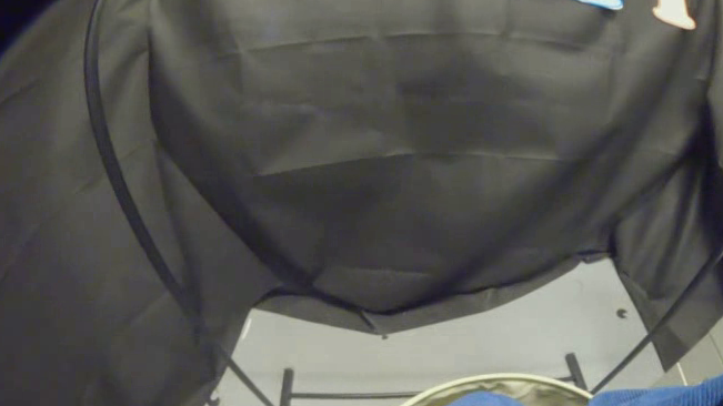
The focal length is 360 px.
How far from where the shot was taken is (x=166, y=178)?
2.691ft

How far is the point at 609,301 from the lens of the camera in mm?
987

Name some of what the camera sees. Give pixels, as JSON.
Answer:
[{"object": "round cream-rimmed laundry hamper", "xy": [471, 387]}]

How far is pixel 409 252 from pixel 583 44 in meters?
0.790

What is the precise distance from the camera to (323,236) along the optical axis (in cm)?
95.1

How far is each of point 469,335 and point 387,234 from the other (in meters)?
0.430

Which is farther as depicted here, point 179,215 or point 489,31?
point 179,215

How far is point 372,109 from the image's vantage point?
31.02 inches

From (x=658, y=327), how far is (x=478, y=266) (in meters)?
0.569

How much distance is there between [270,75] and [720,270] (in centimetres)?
151.0

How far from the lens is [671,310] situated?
47.2 centimetres

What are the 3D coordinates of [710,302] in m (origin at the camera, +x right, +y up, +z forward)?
(1.180, -0.313, 0.727)

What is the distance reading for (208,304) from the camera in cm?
92.4

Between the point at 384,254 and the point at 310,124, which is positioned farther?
the point at 384,254

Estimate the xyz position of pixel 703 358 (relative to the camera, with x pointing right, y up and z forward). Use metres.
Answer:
(0.654, -0.308, 0.377)

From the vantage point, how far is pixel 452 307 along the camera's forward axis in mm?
1036

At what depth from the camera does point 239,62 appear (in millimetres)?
746

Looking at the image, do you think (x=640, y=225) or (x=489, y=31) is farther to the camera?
(x=640, y=225)
